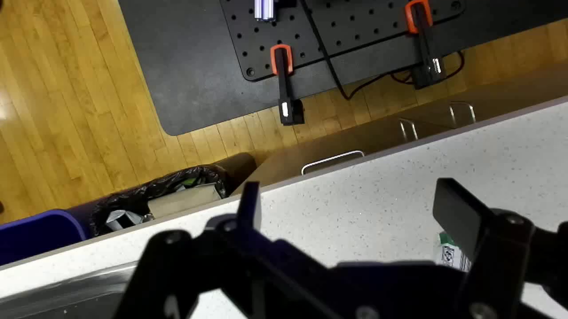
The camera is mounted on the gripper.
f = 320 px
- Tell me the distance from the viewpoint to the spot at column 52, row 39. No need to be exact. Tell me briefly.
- Close to 1322 millimeters.
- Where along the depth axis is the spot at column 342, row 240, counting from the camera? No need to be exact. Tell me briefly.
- About 414 millimeters from the camera.
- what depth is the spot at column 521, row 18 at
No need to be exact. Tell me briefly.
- It's roughly 415 millimeters from the lens.
